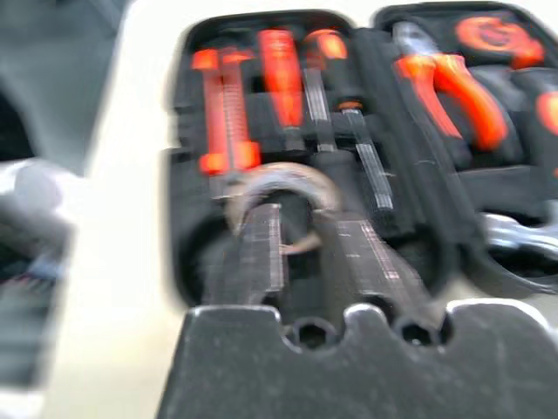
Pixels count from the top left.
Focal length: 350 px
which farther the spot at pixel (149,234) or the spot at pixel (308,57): the spot at pixel (308,57)
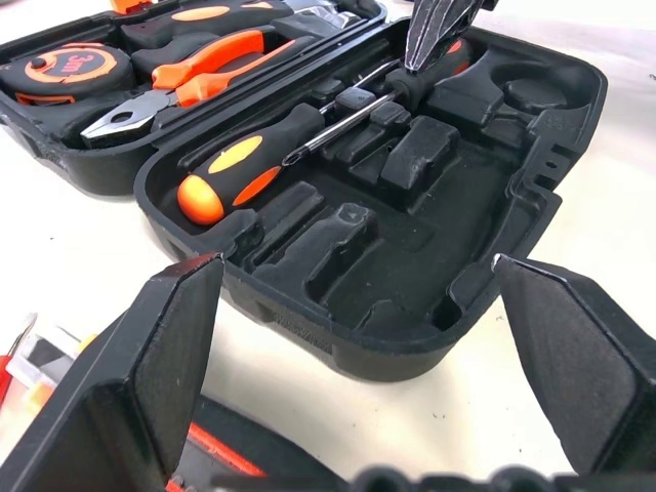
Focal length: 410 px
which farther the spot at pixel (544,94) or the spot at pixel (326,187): the spot at pixel (544,94)
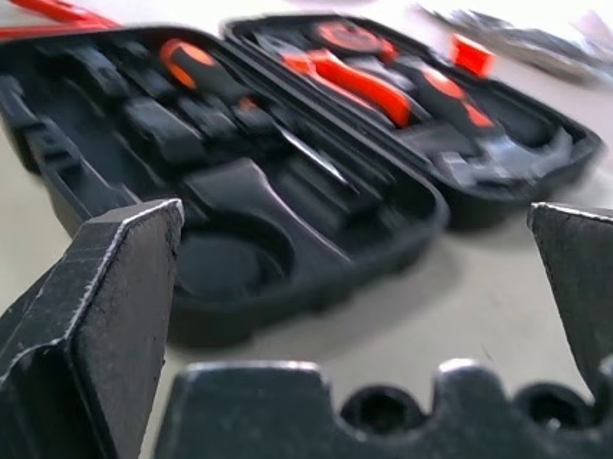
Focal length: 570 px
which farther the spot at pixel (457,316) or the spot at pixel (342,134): the spot at pixel (342,134)
